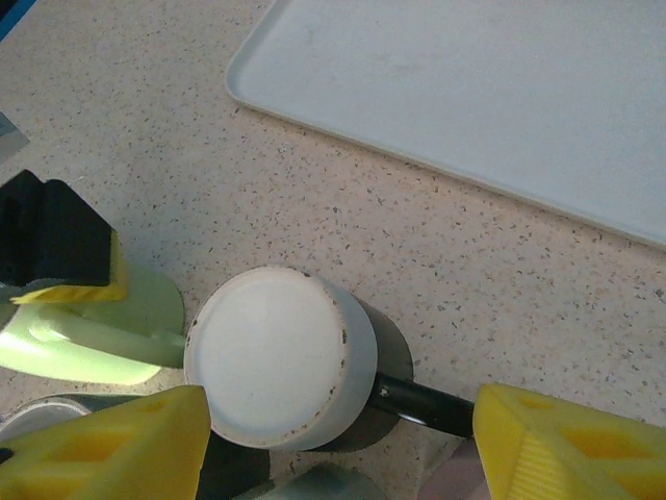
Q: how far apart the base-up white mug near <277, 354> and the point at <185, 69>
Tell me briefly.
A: 33.4 cm or so.
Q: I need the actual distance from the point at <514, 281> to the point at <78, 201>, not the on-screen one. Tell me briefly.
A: roughly 23.8 cm
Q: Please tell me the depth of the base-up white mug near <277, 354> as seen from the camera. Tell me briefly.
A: About 14.9 cm from the camera.
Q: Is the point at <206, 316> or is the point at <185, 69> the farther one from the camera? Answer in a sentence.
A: The point at <185, 69> is more distant.
